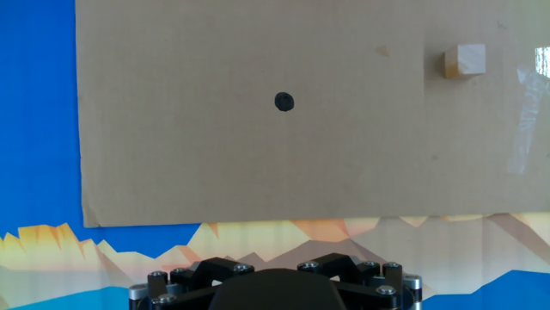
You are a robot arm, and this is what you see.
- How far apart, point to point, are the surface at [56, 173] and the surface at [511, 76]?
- Straight-line distance, the surface at [56, 173] to the surface at [511, 76]: 526 millimetres.
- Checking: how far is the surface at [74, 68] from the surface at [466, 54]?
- Measured point to point, the surface at [74, 68] and the surface at [466, 54] are 426 millimetres apart.
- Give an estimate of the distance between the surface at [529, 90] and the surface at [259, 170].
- The distance separating the surface at [529, 90] and the surface at [259, 170] is roughly 322 millimetres.
